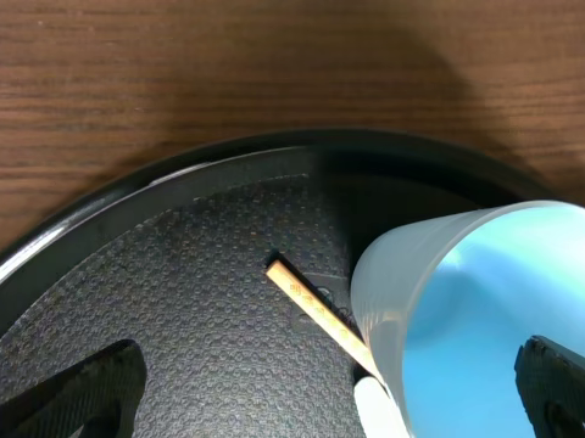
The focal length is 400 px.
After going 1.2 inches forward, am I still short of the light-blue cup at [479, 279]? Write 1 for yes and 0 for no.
1
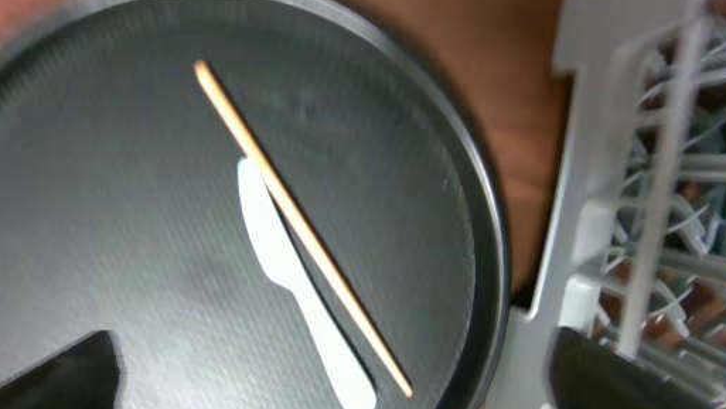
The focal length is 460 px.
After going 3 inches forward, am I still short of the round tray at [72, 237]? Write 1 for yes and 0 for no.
1
